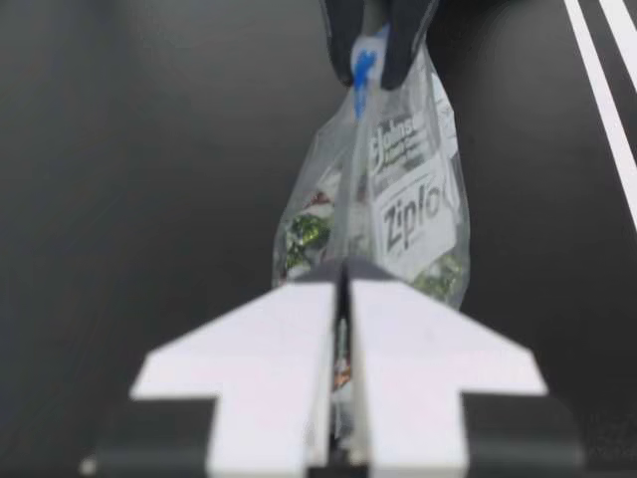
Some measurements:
Between pixel (56,130) and pixel (130,15), how far is it? (in inches) Return JSON.
=> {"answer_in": 5.2}
Camera distance of pixel (6,205)? (in inches) Return JSON.
=> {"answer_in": 13.3}
Depth of pixel (56,130) from the viewer? (in inches) Return JSON.
=> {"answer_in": 14.9}
